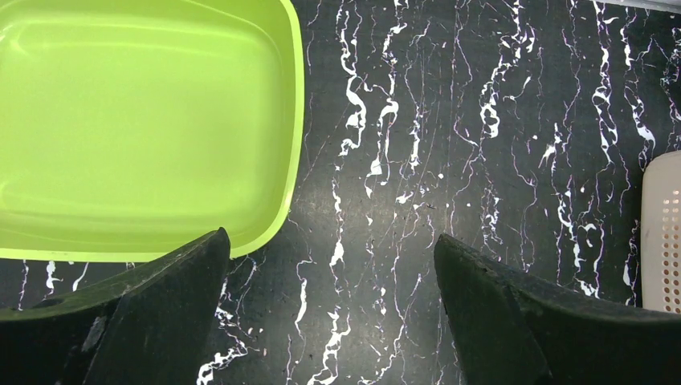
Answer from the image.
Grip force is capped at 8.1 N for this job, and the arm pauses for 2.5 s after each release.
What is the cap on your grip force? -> 8.1 N
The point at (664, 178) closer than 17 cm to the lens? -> No
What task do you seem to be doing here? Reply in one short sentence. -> The gripper is open over a mostly bare surface beside a tray, but the exact task isn't clear.
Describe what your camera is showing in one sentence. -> A bright green tray sits at the upper left of a black surface with white marble-like veins, with a pale perforated object at the right edge and two dark gripper fingers at the bottom.
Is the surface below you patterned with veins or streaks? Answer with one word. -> Yes
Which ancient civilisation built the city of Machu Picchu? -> The Inca
